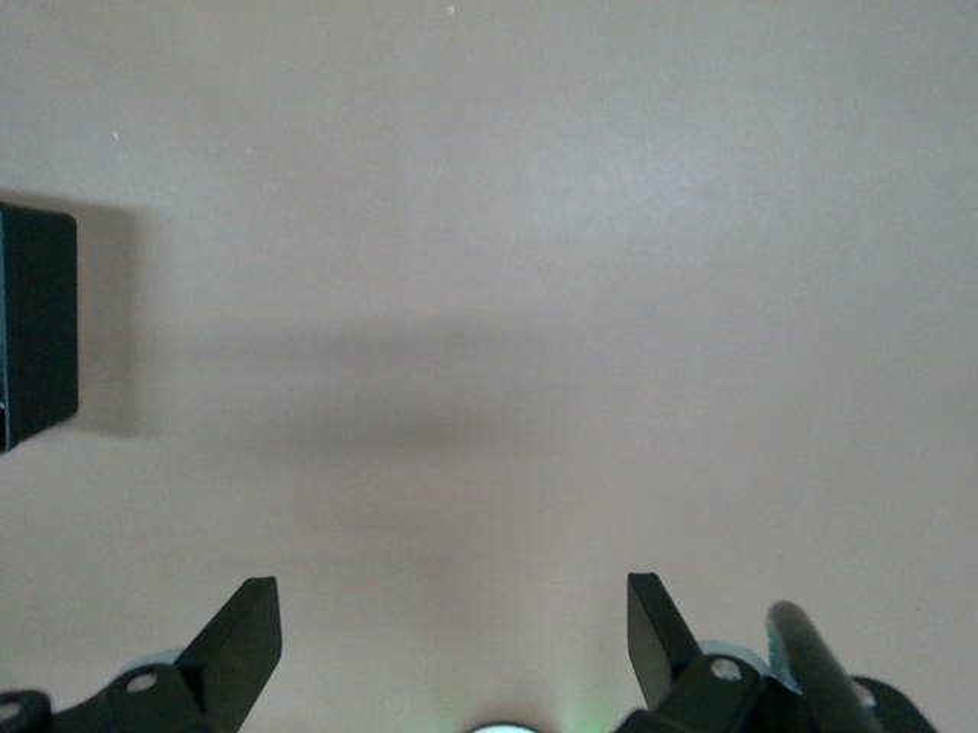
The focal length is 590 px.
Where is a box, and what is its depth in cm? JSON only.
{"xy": [35, 327], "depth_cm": 57.1}
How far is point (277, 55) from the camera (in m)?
0.574
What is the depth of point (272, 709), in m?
0.726
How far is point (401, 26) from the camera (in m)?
0.562
